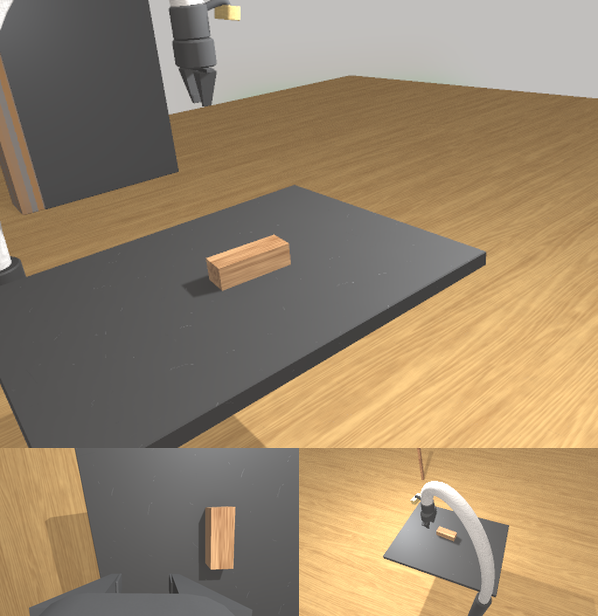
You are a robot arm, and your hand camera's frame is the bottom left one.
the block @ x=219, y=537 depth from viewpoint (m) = 0.37
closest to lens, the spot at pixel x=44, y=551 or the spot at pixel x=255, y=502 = spot at pixel x=255, y=502
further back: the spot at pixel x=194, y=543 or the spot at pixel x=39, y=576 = spot at pixel x=39, y=576
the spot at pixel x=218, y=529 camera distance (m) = 0.37
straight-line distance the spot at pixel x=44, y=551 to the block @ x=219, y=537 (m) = 1.12
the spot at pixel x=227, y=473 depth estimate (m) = 0.39
